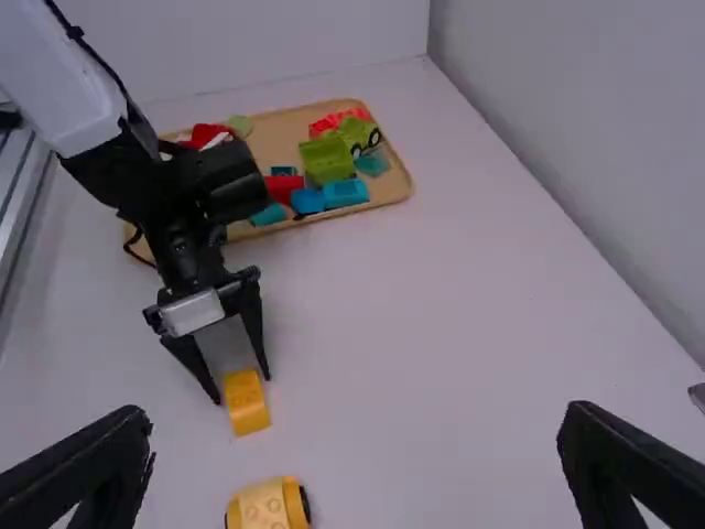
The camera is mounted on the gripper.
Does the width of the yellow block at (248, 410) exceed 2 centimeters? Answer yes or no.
yes
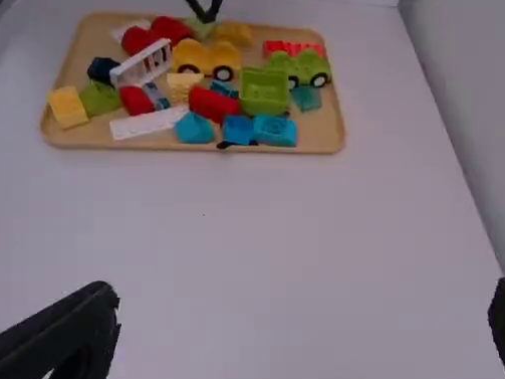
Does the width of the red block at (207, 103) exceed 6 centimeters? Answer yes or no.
no
